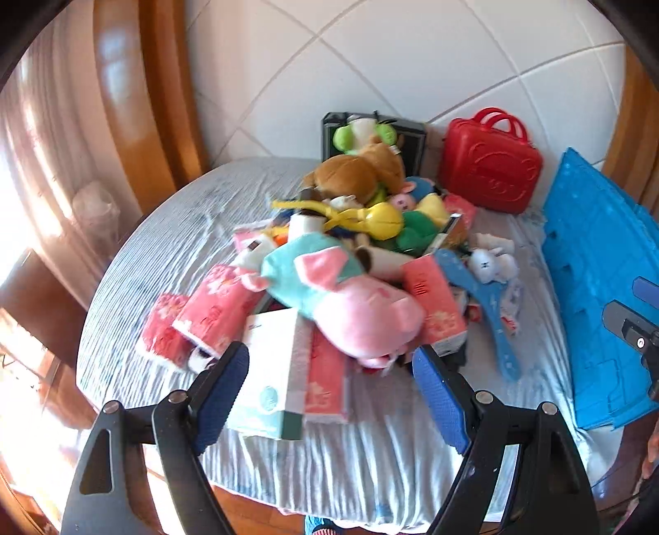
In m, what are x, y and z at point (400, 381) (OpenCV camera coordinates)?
(0.103, 0.145, 0.325)

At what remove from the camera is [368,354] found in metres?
0.212

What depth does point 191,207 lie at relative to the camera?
0.607m

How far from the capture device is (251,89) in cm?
60.8

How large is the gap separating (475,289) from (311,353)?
0.274 metres

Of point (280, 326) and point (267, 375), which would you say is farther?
point (280, 326)

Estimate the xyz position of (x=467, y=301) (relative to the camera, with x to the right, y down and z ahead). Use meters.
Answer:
(0.225, 0.037, 0.363)

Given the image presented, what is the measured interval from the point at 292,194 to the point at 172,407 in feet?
2.036

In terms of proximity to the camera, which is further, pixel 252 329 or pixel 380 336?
pixel 252 329

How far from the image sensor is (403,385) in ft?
1.053

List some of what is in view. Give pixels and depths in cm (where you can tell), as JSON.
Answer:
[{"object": "pink pig plush", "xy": [363, 309], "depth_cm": 21.0}, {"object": "blue bin", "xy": [597, 288]}, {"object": "red toy suitcase", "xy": [490, 165], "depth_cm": 49.4}, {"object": "brown plush", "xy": [358, 173], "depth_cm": 42.2}, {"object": "white box", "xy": [272, 371], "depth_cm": 23.0}, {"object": "yellow toy", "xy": [371, 220], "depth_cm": 34.7}]

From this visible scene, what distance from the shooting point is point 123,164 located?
0.709 m

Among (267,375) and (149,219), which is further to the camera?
(149,219)

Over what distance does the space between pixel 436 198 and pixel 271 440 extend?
0.493 meters

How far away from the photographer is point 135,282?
43.7 centimetres

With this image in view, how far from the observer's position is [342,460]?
256 mm

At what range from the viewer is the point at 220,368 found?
0.289 feet

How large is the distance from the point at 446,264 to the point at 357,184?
0.204 metres
